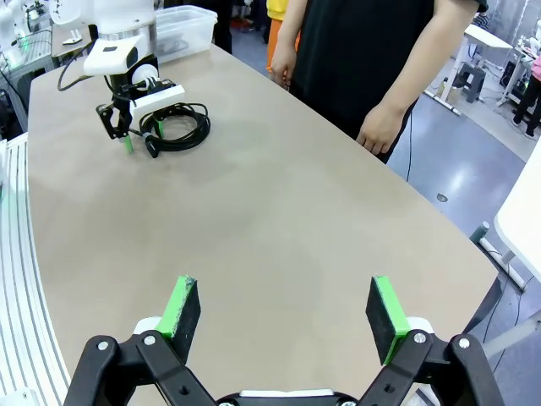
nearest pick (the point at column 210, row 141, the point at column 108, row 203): The point at column 108, row 203.
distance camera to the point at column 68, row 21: 0.297m.
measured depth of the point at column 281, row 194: 0.471m.
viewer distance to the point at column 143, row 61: 0.366m.
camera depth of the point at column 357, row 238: 0.429m.
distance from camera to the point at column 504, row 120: 2.847m.
